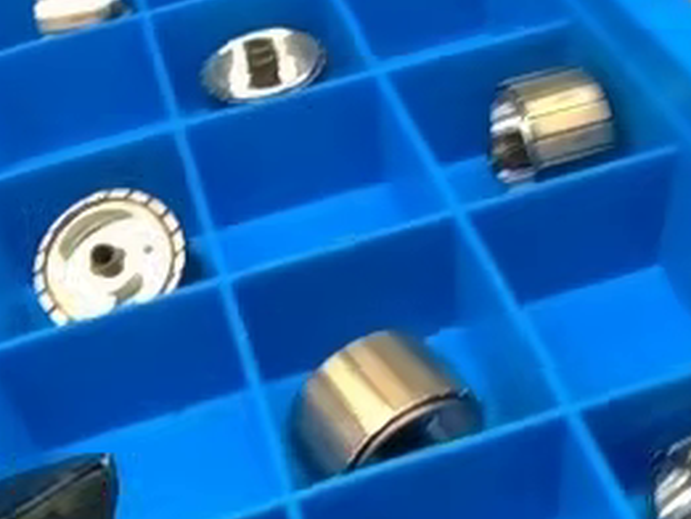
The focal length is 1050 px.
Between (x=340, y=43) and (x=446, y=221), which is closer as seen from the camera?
(x=446, y=221)

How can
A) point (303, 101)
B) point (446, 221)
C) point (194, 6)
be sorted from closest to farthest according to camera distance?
point (446, 221) < point (303, 101) < point (194, 6)

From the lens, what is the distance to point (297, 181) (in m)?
0.271

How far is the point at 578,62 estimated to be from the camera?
0.851 ft

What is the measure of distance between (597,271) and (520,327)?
0.052 meters

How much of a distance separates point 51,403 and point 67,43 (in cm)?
11.0

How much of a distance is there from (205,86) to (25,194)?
0.219 ft

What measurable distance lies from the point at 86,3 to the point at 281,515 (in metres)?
0.184

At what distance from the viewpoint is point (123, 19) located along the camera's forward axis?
28.7 cm

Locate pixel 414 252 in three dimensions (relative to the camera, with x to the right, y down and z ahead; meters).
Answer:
(0.015, -0.001, 0.224)

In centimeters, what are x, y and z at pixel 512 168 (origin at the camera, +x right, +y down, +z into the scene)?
(4.1, -2.2, 25.9)

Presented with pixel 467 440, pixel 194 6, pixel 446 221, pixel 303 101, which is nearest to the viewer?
pixel 467 440

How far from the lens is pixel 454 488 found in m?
0.188

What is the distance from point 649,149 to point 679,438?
6.5 cm

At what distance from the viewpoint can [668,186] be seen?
0.231 metres

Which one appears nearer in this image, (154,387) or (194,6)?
(154,387)

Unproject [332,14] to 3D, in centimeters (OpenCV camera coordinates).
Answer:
(-0.3, -6.5, 28.7)

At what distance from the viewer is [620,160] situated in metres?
0.247

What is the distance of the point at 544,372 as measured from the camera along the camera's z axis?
0.189m

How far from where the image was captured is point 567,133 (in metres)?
0.242

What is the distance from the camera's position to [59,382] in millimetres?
220

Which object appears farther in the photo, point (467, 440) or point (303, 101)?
point (303, 101)

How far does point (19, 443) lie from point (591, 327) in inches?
5.01
